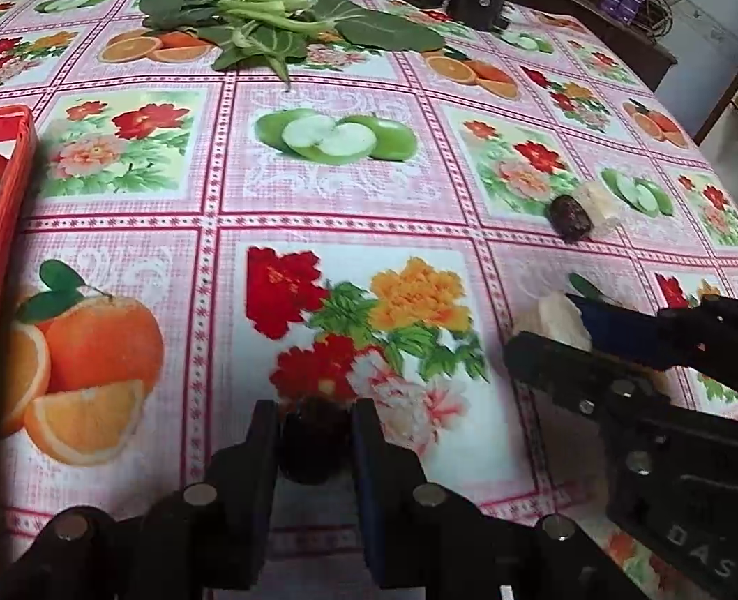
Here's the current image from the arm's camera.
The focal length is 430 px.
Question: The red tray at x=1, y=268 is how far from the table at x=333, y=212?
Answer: 14 cm

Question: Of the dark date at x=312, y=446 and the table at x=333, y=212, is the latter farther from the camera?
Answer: yes

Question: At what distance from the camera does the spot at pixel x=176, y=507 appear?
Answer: 7 cm

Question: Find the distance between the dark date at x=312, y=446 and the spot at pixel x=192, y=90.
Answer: 21 cm

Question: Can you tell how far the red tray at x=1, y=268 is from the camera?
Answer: 11 cm

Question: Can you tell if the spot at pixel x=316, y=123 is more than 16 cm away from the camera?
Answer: yes

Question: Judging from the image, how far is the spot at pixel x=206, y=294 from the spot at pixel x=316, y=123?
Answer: 12 cm

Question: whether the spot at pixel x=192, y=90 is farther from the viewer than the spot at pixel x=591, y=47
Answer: no

